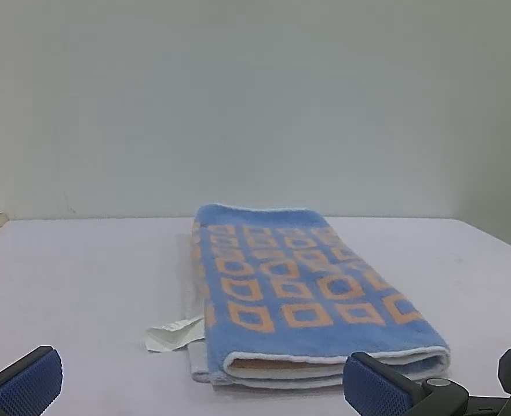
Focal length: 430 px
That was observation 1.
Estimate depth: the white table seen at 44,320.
Maybe 336mm.

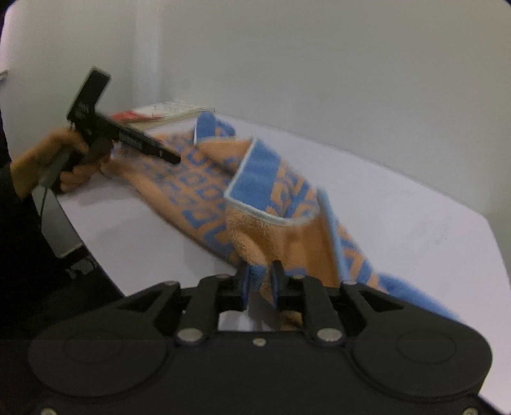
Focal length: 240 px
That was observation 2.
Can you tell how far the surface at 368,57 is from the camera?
Its depth is about 340mm.

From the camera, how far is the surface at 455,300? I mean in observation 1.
415mm or so.

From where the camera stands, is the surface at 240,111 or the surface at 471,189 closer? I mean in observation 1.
The surface at 240,111 is closer.

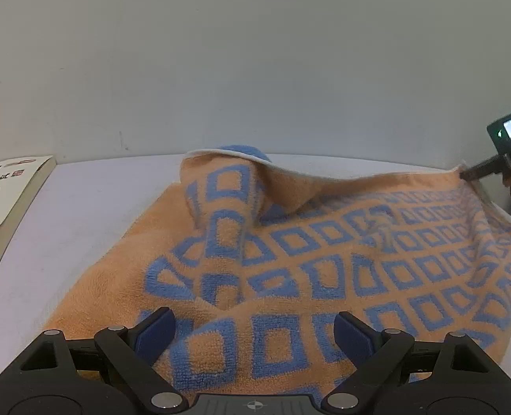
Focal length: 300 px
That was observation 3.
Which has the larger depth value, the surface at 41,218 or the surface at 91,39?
The surface at 91,39 is the farther one.

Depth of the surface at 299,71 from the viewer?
The depth is 358mm.

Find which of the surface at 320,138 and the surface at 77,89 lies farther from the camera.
That's the surface at 320,138.

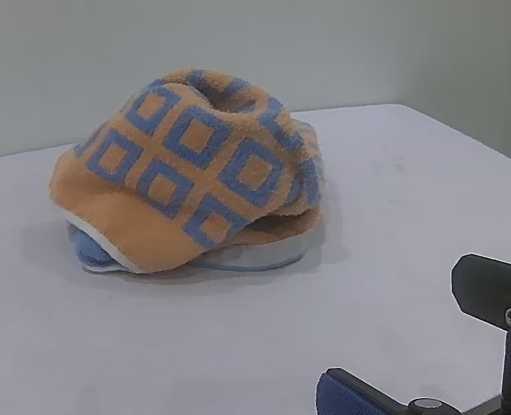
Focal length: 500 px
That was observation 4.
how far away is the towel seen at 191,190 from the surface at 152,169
30mm or so.

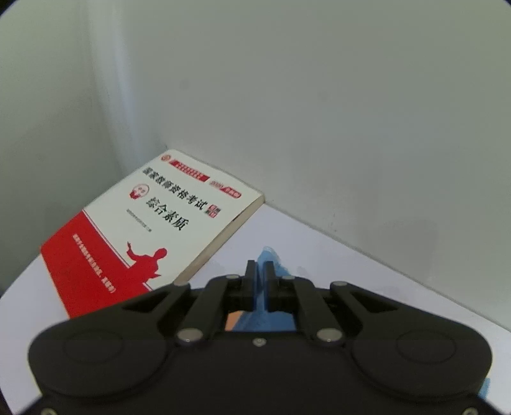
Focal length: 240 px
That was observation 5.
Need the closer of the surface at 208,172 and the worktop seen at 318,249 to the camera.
the worktop seen at 318,249

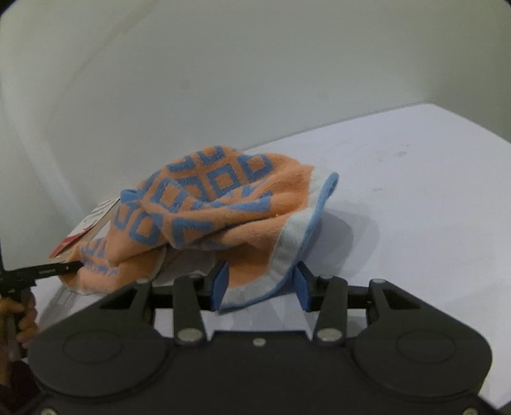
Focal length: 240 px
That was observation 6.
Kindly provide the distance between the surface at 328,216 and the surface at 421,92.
About 404mm.

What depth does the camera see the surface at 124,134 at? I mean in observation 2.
Depth: 251mm.

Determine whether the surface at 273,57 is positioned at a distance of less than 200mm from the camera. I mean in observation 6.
no

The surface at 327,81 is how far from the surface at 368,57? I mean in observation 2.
It comes to 102mm.

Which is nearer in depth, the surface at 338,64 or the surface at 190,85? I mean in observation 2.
The surface at 338,64 sits closer.

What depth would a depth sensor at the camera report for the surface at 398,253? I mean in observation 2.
It's 247mm away.

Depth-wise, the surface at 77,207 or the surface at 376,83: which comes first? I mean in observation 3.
Pretty sure it's the surface at 77,207.

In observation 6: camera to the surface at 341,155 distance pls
It's about 308mm away.

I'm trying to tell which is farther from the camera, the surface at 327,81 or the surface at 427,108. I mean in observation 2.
That's the surface at 327,81.

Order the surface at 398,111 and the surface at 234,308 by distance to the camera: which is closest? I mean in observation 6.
The surface at 234,308 is closer.

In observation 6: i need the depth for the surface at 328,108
414mm or so.

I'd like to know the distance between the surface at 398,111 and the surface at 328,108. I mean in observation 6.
Roughly 148mm.

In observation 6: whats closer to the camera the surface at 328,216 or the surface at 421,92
The surface at 328,216, I think.

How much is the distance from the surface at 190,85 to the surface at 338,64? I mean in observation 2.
approx 416mm

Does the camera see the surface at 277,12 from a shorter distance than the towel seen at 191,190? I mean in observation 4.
no

